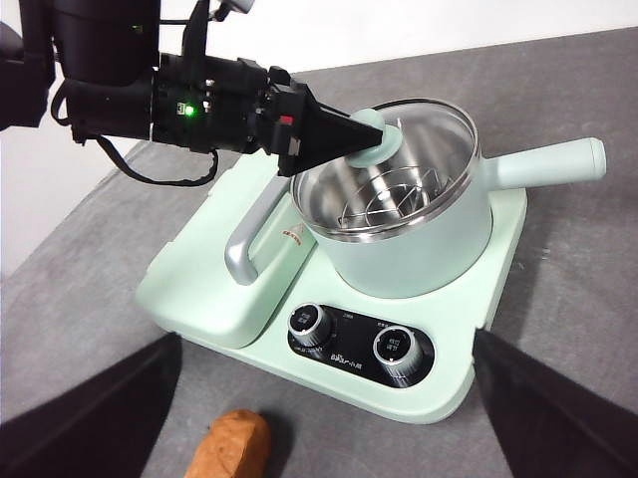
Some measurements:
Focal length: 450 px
Distance and direction, both horizontal and vertical, from the gripper's aim to the potato @ (x=231, y=445), in cm?
7.8 to the left / 21.7 down
How far should the end effector advance along its axis to be level with the potato @ (x=231, y=445), in cm? Digits only.
17.5
